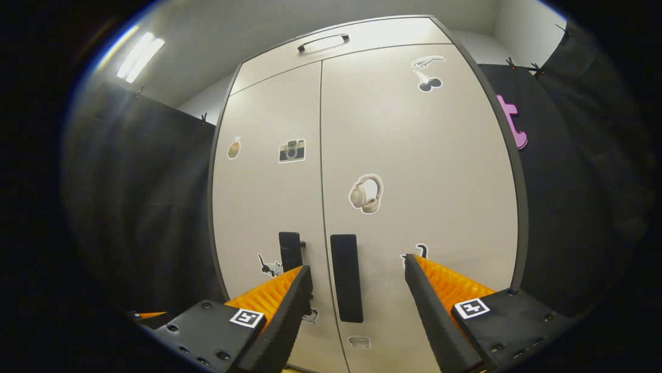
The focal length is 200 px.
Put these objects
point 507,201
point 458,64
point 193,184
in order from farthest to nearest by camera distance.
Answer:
point 193,184 > point 458,64 > point 507,201

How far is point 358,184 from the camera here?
242 millimetres

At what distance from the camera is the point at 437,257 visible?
187mm

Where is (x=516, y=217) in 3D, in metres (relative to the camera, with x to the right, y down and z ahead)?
(0.216, 0.045, 0.150)

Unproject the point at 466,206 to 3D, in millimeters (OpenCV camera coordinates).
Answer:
(154, 28, 186)

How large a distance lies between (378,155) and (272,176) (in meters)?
0.163

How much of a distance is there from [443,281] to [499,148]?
0.200 meters

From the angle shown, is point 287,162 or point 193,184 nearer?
point 287,162

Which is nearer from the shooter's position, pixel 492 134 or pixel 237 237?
pixel 492 134

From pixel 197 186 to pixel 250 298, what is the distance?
2.876ft

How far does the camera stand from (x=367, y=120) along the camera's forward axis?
252 millimetres

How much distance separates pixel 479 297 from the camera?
0.065 meters

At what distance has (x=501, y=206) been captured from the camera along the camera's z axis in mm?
163

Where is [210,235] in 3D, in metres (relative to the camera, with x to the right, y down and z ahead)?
(-0.237, 0.108, 0.323)

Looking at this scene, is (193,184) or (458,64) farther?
(193,184)

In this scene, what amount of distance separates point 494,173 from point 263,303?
0.265 metres

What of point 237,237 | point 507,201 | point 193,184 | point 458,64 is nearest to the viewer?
point 507,201

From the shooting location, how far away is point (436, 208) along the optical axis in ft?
0.657

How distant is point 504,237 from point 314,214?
244mm

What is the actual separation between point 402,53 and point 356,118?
16.6 centimetres

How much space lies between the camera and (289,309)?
0.285ft

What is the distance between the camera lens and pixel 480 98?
0.188m

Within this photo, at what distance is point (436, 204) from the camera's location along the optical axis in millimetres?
201
